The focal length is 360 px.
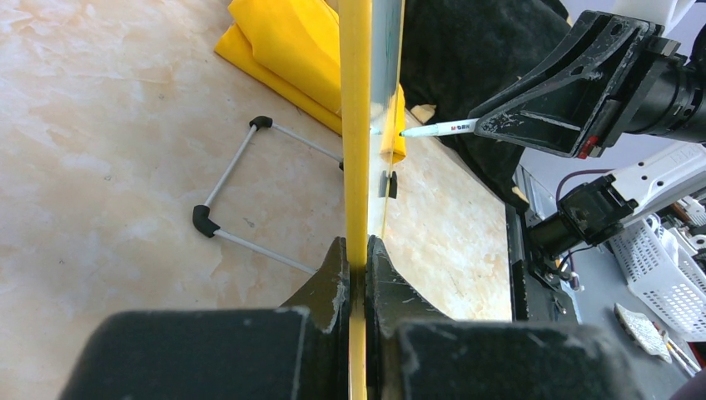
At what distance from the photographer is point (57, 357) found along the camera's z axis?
0.558 ft

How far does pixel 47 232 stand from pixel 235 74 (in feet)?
0.811

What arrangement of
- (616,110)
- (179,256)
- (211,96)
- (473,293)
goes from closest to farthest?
(179,256) → (616,110) → (211,96) → (473,293)

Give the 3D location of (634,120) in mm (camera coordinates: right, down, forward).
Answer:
(212, -61, 273)

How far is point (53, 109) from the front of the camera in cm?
24.0

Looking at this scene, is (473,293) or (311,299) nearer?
(311,299)

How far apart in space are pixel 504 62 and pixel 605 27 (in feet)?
1.122

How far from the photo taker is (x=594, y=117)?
10.38 inches

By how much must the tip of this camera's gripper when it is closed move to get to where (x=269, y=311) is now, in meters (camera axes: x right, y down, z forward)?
(-0.009, -0.009, -0.115)

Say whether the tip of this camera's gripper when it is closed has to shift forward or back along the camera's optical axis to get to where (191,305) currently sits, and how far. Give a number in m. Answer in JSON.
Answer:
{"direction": "forward", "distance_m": 0.072}

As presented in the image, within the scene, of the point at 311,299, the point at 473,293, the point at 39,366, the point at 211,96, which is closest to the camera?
the point at 311,299

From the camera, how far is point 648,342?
0.652m

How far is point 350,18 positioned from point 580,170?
0.947 m

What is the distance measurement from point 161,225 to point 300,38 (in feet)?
0.868

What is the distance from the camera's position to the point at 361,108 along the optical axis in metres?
0.077

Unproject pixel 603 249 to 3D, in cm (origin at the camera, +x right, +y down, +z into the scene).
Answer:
(60.4, 12.3, 88.2)

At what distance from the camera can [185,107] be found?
0.315 metres

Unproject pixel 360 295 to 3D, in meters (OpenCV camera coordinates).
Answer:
(0.000, 0.023, 0.087)

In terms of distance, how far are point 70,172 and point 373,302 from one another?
23.6cm

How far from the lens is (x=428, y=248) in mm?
421

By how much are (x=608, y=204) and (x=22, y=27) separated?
0.677 meters

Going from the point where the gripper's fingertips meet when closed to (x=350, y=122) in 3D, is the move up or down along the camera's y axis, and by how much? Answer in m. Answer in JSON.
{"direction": "up", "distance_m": 0.036}

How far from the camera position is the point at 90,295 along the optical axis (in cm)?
19.2

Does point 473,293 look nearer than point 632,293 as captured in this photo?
Yes

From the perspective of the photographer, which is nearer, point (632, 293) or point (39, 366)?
point (39, 366)

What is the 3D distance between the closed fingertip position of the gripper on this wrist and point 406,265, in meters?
0.238

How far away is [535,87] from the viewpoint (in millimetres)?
267
